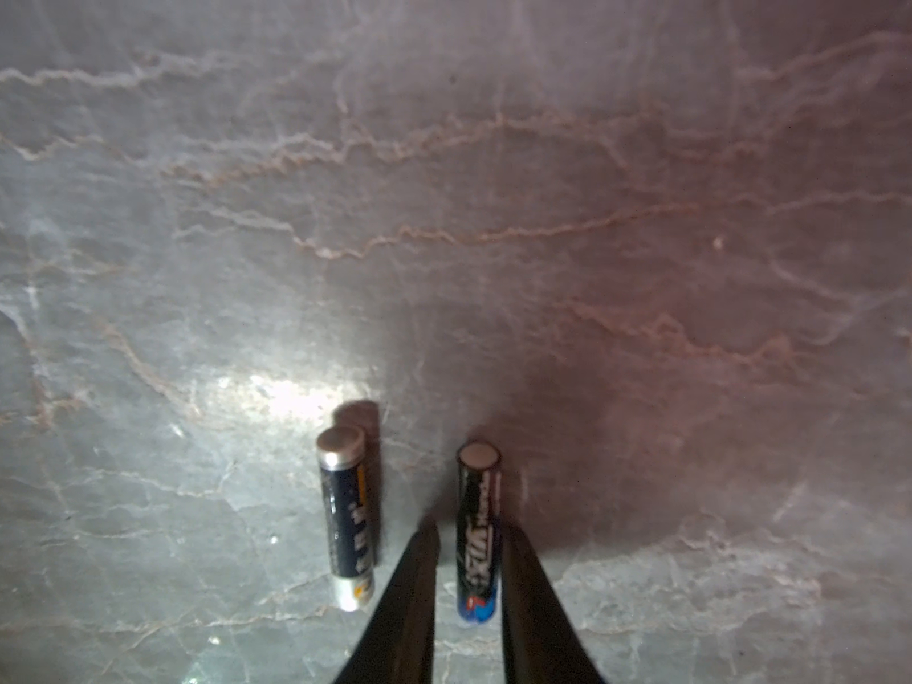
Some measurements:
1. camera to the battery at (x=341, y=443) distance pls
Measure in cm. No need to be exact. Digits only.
8
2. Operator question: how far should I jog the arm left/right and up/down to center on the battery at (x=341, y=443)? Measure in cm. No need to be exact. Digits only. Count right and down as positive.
[-3, -3]
